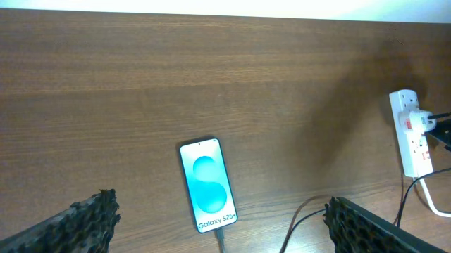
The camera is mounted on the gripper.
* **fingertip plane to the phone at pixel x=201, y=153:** 28.0 centimetres
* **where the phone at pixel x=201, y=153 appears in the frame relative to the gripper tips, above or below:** above
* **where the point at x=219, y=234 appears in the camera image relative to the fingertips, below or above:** below
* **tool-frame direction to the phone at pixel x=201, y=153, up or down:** down
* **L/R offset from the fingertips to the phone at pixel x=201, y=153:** left: 4.5 centimetres
